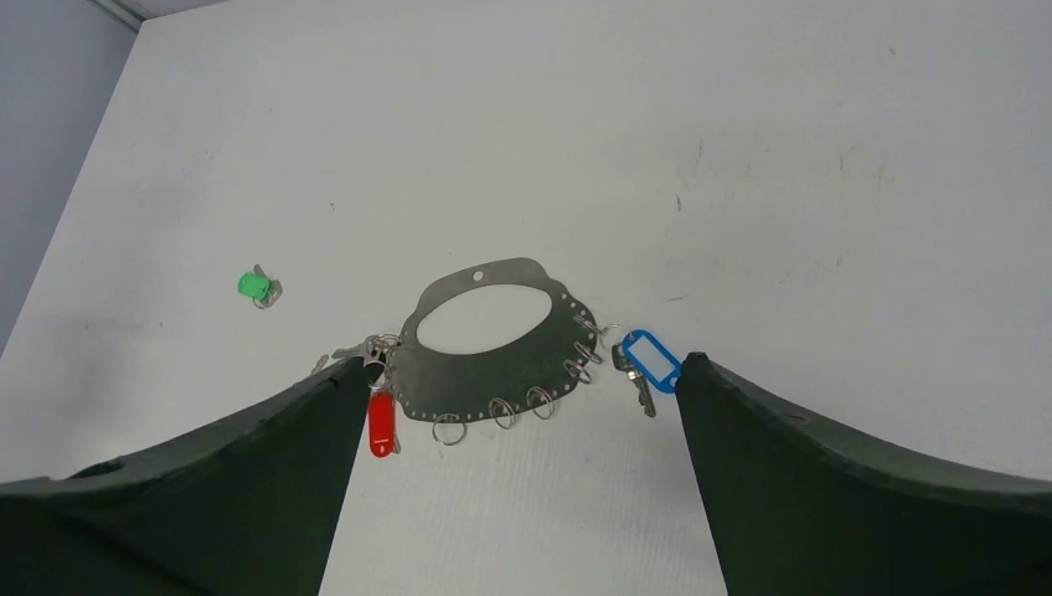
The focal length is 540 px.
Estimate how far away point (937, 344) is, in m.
0.287
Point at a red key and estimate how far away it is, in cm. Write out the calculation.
Location: (381, 402)
Edges: (380, 391), (384, 456)
Size in pixels = sqrt((384 - 380)^2 + (456 - 391)^2) = 65 px
Actual size: about 4.9 cm
Distance = focal length * actual size / size in pixels = 540 * 4.9 / 65 = 40.7 cm
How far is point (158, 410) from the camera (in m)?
0.524
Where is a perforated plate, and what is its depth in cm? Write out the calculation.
Location: (443, 384)
Edges: (476, 266), (501, 398)
Size in pixels = sqrt((501 - 476)^2 + (398 - 266)^2) = 134 px
Actual size: about 10.6 cm
Distance = focal length * actual size / size in pixels = 540 * 10.6 / 134 = 42.7 cm
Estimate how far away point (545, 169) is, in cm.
42.2
